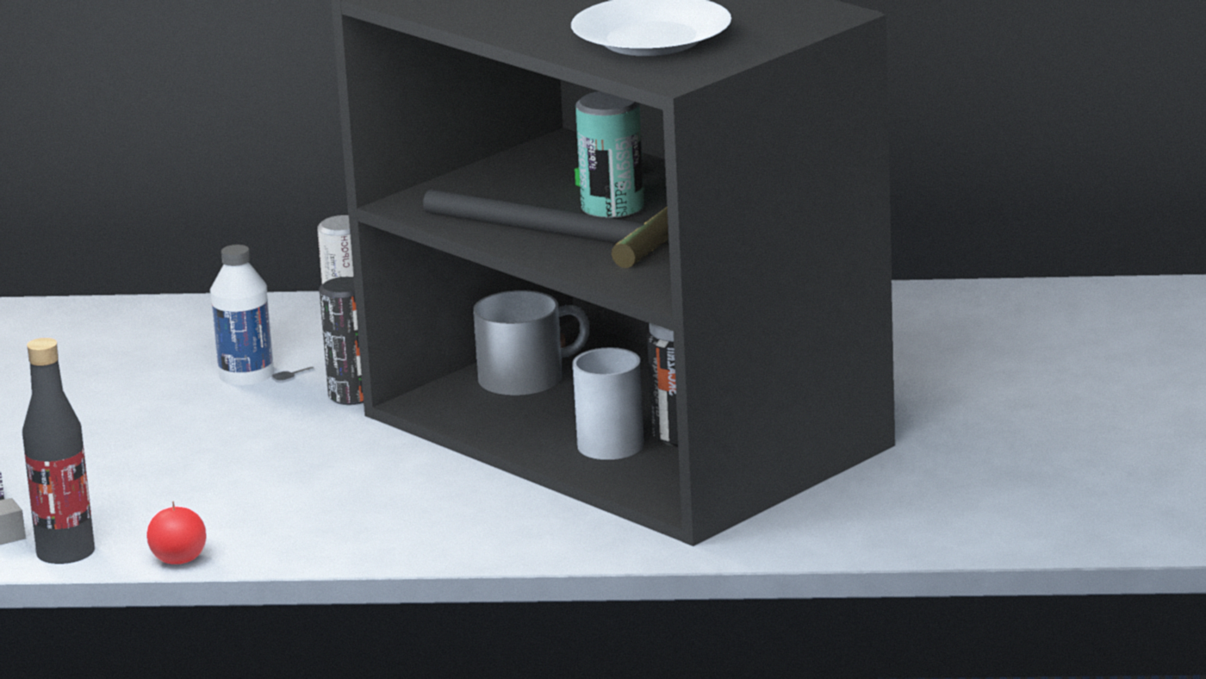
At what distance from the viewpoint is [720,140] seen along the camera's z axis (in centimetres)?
390.0

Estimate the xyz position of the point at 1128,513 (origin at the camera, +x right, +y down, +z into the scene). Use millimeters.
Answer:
(531, 176, 4046)

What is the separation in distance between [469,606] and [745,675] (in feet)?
1.182

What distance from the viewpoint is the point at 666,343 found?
416.4 cm

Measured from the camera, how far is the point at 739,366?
4.007 metres

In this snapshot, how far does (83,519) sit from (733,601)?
1.212m

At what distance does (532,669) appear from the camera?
5.099 metres

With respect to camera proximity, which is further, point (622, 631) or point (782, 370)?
point (622, 631)

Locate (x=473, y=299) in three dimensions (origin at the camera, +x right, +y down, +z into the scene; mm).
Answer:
(-143, -44, 4410)

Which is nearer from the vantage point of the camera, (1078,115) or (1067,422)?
(1067,422)

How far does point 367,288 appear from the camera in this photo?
4.290 m

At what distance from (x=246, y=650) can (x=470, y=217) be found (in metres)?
1.111

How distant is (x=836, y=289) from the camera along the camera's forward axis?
4.085 meters

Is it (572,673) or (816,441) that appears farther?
(572,673)

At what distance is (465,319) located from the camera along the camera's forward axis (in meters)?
4.409

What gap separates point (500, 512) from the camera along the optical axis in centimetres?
412.1

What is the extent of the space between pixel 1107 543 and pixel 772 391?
369 millimetres

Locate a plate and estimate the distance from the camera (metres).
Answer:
(650, 25), 4.024 metres

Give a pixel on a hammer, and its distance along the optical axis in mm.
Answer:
(558,222), 4135 mm
